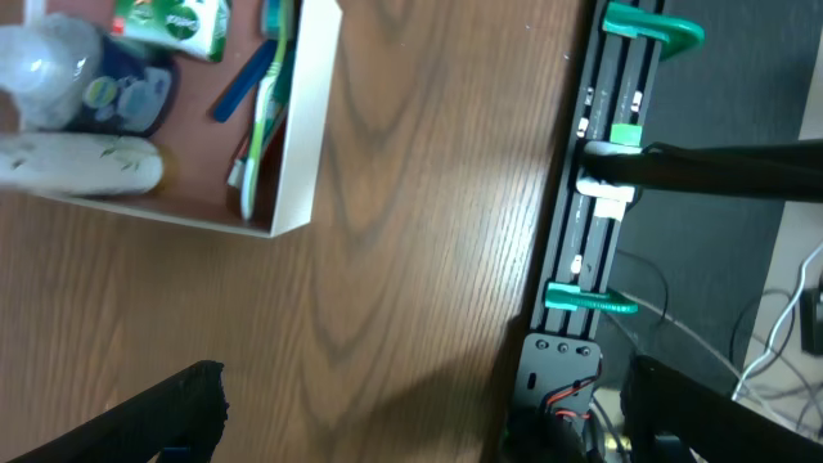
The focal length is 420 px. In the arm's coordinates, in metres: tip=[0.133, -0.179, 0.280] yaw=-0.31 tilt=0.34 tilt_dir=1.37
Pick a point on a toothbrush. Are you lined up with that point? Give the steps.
Toothbrush: pixel (250, 185)
Where the gripper would land: (426, 232)
Gap right in the picture ≈ -0.150 m
Gap up in the picture ≈ 0.042 m
Picture right, in the arm's axes = (cos(yaw), sin(yaw)) = (cos(-0.31), sin(-0.31)) = (0.952, -0.305)
Picture up, in the arm's axes = (-sin(yaw), cos(yaw)) = (0.305, 0.952)
Move = gap right · picture right + gap up · picture up = -0.150 · (0.952, -0.305) + 0.042 · (0.305, 0.952) = (-0.130, 0.086) m
Goal = tip + move = (0.133, -0.179) + (-0.130, 0.086) = (0.003, -0.093) m
Distance to move = √((-0.130)² + 0.086²) = 0.156 m
Lined up (within 0.02 m)? 0.156 ≥ 0.02, so no
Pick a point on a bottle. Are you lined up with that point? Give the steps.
Bottle: pixel (81, 165)
Where the gripper would land: (426, 232)
Gap right in the picture ≈ -0.228 m
Gap up in the picture ≈ 0.055 m
Picture right, in the arm's axes = (cos(yaw), sin(yaw)) = (cos(-0.31), sin(-0.31)) = (0.952, -0.305)
Picture up, in the arm's axes = (-sin(yaw), cos(yaw)) = (0.305, 0.952)
Move = gap right · picture right + gap up · picture up = -0.228 · (0.952, -0.305) + 0.055 · (0.305, 0.952) = (-0.200, 0.122) m
Goal = tip + move = (0.133, -0.179) + (-0.200, 0.122) = (-0.067, -0.057) m
Distance to move = √((-0.200)² + 0.122²) = 0.234 m
Lined up (within 0.02 m)? 0.234 ≥ 0.02, so no
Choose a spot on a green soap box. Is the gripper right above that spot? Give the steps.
Green soap box: pixel (178, 25)
Where the gripper would land: (426, 232)
Gap right in the picture ≈ -0.207 m
Gap up in the picture ≈ 0.173 m
Picture right, in the arm's axes = (cos(yaw), sin(yaw)) = (cos(-0.31), sin(-0.31)) = (0.952, -0.305)
Picture up, in the arm's axes = (-sin(yaw), cos(yaw)) = (0.305, 0.952)
Move = gap right · picture right + gap up · picture up = -0.207 · (0.952, -0.305) + 0.173 · (0.305, 0.952) = (-0.144, 0.228) m
Goal = tip + move = (0.133, -0.179) + (-0.144, 0.228) = (-0.011, 0.049) m
Distance to move = √((-0.144)² + 0.228²) = 0.270 m
Lined up (within 0.02 m)? 0.270 ≥ 0.02, so no
